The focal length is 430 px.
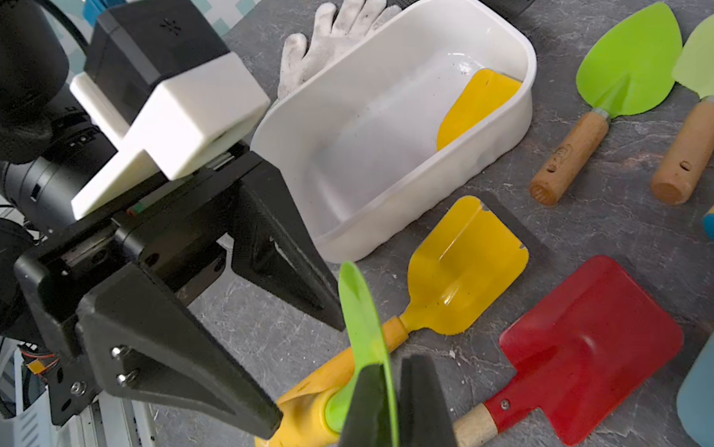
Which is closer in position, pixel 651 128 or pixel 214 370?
pixel 214 370

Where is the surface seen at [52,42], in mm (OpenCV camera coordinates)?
(-130, -74, 188)

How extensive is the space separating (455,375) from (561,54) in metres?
0.275

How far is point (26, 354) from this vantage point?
0.462 m

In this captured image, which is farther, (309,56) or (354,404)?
(309,56)

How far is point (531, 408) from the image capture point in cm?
27.0

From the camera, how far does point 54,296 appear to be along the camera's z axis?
17.1 centimetres

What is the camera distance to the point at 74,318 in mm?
176

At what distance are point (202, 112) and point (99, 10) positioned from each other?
41mm

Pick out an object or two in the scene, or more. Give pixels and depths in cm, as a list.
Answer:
- storage box [501, 43]: 35.1 cm
- yellow shovel blade [479, 98]: 36.9 cm

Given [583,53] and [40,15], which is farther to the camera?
[583,53]

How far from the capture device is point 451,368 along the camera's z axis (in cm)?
30.9

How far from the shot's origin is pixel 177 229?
0.189 m

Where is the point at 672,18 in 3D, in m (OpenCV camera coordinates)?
(0.261, -0.156, 0.315)

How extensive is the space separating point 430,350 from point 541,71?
0.811ft

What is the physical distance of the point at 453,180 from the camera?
0.342 meters

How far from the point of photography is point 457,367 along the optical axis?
1.007ft

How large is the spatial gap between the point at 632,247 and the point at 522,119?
0.114m
